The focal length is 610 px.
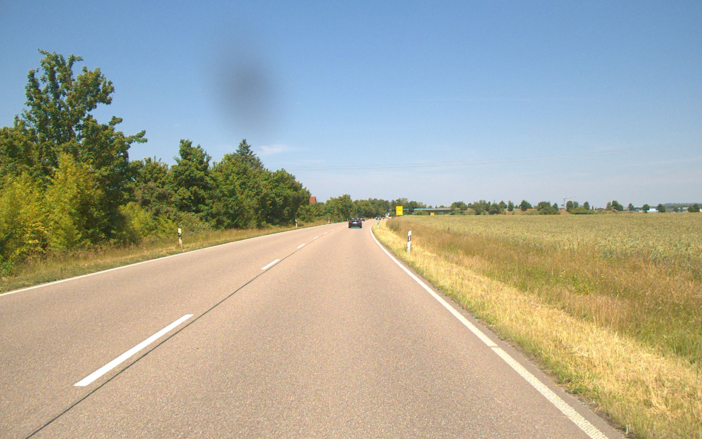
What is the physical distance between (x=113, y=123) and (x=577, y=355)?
2587cm

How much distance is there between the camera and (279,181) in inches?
3067

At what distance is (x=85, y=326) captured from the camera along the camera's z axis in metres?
8.23

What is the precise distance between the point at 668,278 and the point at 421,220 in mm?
65019

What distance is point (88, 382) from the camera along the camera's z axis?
18.2ft

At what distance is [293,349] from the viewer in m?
7.09

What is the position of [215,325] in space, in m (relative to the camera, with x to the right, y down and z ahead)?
(-1.90, 1.41, 8.52)

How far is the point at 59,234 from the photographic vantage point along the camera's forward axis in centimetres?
2299

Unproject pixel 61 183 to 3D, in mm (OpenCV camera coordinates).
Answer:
(-11512, -1358, 24215)

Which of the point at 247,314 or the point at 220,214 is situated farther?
the point at 220,214

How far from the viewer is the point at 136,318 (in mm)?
8934

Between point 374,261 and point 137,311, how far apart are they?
11353 mm

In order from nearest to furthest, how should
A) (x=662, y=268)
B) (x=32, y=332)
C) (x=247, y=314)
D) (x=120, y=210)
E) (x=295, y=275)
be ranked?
(x=32, y=332), (x=247, y=314), (x=662, y=268), (x=295, y=275), (x=120, y=210)

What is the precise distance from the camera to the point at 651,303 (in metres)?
9.33

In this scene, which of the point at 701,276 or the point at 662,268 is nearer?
the point at 701,276

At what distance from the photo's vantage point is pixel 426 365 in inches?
249

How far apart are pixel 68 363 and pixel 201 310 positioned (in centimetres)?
356

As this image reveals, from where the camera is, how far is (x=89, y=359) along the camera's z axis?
643 cm

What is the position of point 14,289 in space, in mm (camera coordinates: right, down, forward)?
(-6752, 1345, 12252)

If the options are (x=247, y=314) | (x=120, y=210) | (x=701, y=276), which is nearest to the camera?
(x=247, y=314)

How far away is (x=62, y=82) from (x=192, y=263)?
47.5 feet

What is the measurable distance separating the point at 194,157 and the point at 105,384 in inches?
1698
